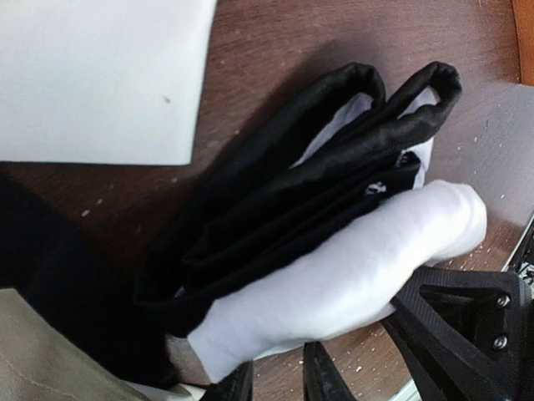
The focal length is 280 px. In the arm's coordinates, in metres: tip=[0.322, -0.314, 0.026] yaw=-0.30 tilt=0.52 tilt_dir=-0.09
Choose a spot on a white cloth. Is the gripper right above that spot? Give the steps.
White cloth: at (336, 290)
Going straight down, the gripper lands at: (256, 325)
Offset right in the picture ≈ 0.007 m
Offset up in the picture ≈ 0.037 m
Picture right, in the arm's axes = (cos(yaw), sin(yaw)) = (cos(-0.30), sin(-0.30)) = (0.955, -0.296)
Picture up, in the arm's axes = (-sin(yaw), cos(yaw)) = (0.296, 0.955)
Move = offset right * picture right + offset up * picture up = 0.007 * (0.955, -0.296) + 0.037 * (0.296, 0.955) = (0.018, 0.033) m
New position = tip + move = (0.322, -0.314) + (0.018, 0.033) = (0.340, -0.281) m
Distance to move = sqrt(0.018^2 + 0.033^2) = 0.038 m
Lined up (within 0.02 m)? 0.038 >= 0.02, so no
